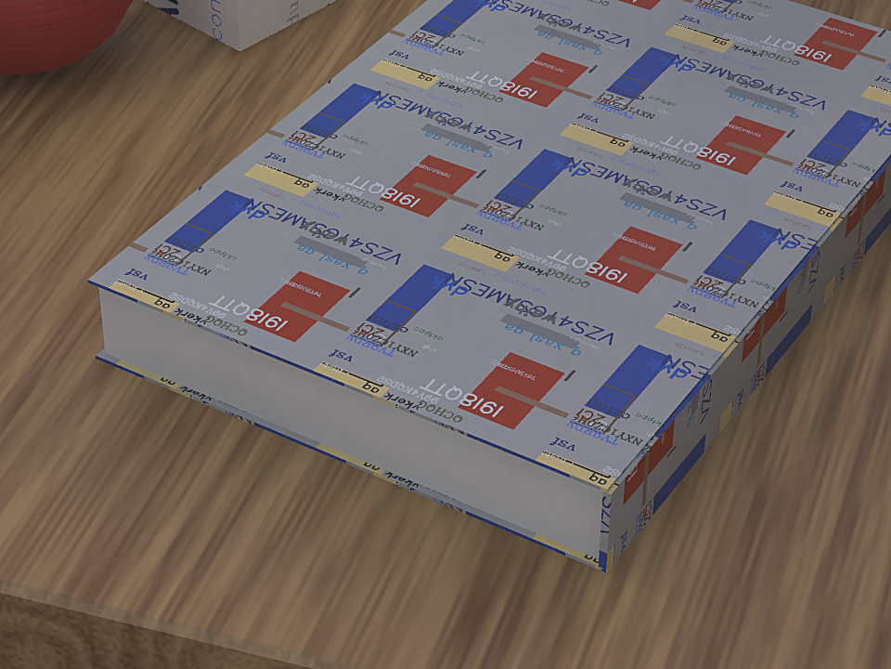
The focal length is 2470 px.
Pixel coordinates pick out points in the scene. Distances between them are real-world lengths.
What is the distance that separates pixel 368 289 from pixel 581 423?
69mm

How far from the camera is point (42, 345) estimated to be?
612mm

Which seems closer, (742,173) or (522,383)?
(522,383)

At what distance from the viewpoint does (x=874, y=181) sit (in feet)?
2.065

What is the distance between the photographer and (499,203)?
0.619m

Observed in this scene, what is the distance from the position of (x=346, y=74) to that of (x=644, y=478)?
0.169m

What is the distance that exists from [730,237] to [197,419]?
13.8cm

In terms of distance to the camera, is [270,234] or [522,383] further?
[270,234]

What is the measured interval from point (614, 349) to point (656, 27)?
0.474ft

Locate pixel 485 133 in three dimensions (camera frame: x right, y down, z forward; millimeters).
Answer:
(11, -52, 643)

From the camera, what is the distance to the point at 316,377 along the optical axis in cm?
57.0

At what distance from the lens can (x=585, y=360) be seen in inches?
22.43

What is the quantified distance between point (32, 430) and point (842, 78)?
23.8 centimetres

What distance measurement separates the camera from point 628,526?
0.552m

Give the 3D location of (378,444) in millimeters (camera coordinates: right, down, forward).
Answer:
(-16, 25, 571)

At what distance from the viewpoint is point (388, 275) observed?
0.595m

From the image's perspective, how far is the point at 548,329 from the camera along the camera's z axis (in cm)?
57.9

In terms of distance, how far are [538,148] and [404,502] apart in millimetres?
117

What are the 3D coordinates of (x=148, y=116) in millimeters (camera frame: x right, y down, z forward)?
(-83, -61, 692)

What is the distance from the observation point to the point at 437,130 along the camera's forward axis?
64.4 cm
